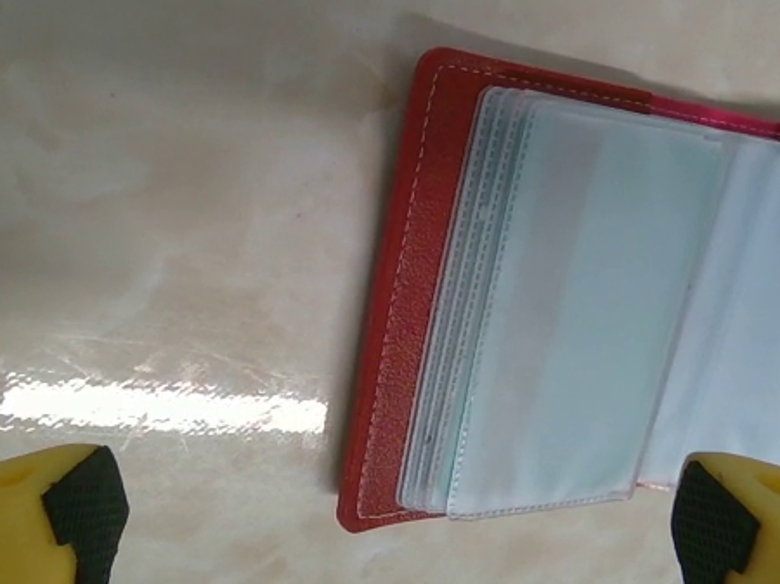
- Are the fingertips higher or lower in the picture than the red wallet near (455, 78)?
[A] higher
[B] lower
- B
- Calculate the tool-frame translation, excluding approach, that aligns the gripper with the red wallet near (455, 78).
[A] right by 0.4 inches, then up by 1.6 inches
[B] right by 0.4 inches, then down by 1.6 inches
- A
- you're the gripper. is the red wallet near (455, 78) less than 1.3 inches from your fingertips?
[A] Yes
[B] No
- B
